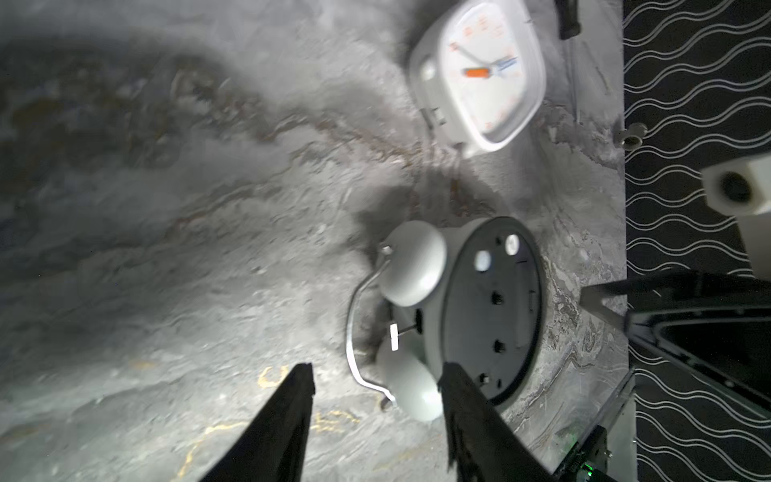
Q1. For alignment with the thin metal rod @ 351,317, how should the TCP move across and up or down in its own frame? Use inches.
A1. 0.7 in left and 1.4 in down

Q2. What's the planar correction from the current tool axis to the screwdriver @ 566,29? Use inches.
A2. 9.1 in right and 5.7 in up

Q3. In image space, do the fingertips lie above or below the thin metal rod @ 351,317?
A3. below

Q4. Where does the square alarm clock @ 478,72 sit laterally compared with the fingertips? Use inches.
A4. 2.7 in right

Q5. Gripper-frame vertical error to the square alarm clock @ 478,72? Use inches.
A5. 3.7 in up

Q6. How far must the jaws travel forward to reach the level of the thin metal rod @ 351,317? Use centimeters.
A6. about 6.6 cm

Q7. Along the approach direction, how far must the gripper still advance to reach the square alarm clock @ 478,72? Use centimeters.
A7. about 14.8 cm

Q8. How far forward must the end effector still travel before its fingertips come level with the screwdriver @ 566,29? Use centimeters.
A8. about 34.0 cm

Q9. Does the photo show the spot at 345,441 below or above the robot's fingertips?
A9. below

